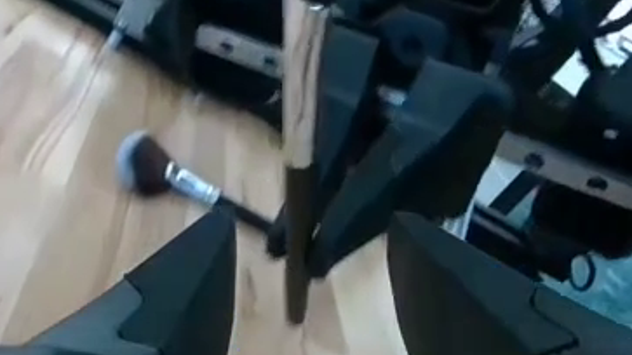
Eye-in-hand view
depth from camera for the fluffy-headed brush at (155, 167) About 41.2 centimetres from the camera.
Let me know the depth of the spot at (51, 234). The spot at (51, 234) sits about 31.7 centimetres away.
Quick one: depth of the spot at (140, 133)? Approximately 45.7 centimetres.
